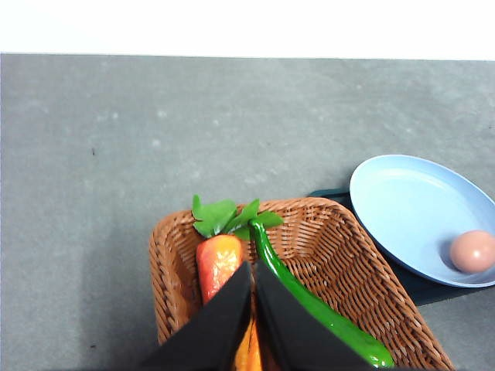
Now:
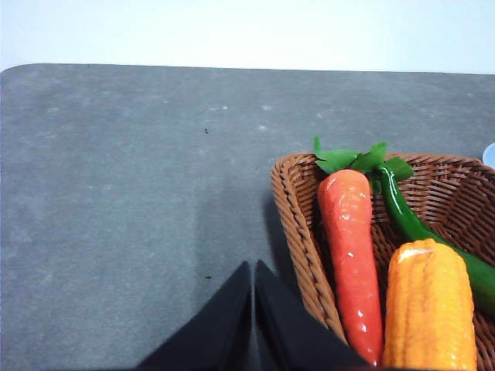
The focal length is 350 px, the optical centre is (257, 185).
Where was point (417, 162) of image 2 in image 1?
[288, 209]
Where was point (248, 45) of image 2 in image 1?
[140, 31]
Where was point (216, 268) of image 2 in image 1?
[101, 334]
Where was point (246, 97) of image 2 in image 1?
[139, 98]
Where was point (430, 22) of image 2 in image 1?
[326, 12]
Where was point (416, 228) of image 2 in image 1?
[281, 277]
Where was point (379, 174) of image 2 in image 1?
[252, 227]
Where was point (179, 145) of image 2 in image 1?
[62, 176]
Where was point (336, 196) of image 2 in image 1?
[209, 265]
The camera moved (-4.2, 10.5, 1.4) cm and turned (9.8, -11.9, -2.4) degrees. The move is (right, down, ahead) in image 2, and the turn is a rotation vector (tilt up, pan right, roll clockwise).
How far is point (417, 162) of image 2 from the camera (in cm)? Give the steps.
Match in image 1: (288, 209)
Lens distortion: small
Without the rotation = (288, 209) rotated by (-9.8, 11.9, 2.4) degrees = (363, 276)
Shift in y = 276 - 162 = 114 px
Pixels from centre = 276 - 185 = 91 px
Depth = (focal length * move down - pixels from centre * move ahead) / shift = (350 * 10.5 - 91 * 1.4) / 114 = (3675 - 127.4) / 114 = 3547.6 / 114 = 31.1 cm
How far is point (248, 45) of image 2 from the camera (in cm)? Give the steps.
Match in image 1: (140, 31)
Lens distortion: small
Without the rotation = (140, 31) rotated by (-9.8, 11.9, 2.4) degrees = (226, 100)
Shift in y = 100 - 45 = 55 px
Pixels from centre = 100 - 185 = -85 px
Depth = (focal length * move down - pixels from centre * move ahead) / shift = (350 * 10.5 - (-85) * 1.4) / 55 = (3675 - (-119)) / 55 = 3794 / 55 = 69.0 cm
